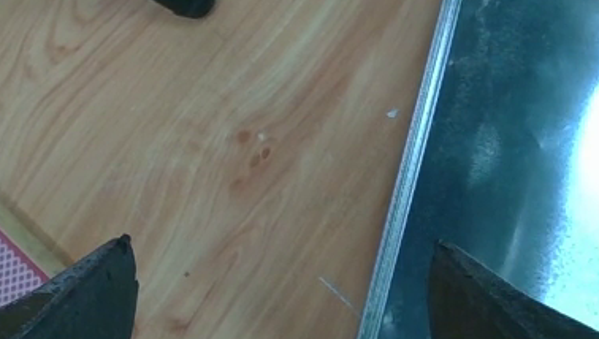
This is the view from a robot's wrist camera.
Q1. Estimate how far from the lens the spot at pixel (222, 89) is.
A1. It's roughly 27.4 cm from the lens.

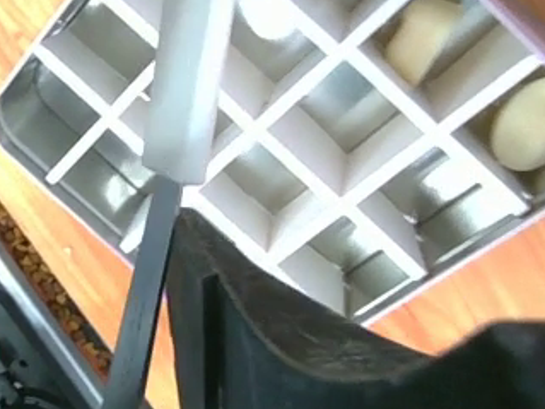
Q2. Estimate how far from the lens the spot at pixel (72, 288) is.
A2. It's roughly 42.0 cm from the lens.

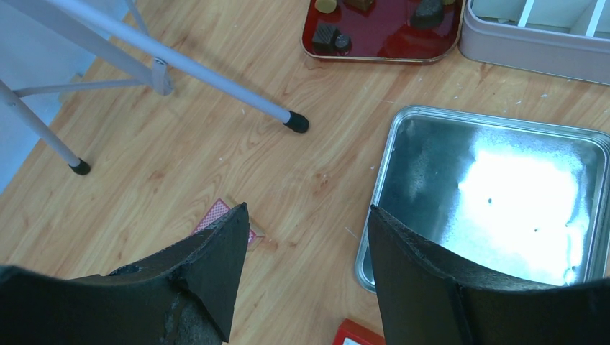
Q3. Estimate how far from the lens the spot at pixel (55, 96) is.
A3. It's roughly 48.6 cm from the lens.

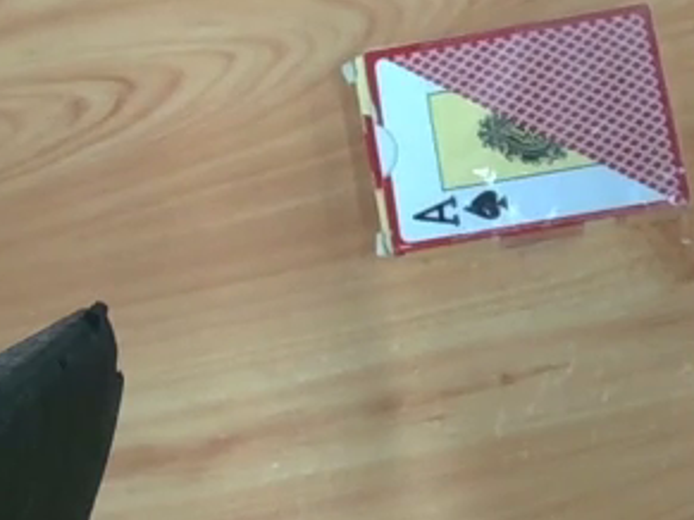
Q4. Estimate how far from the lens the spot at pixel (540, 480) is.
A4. It's roughly 31.1 cm from the lens.

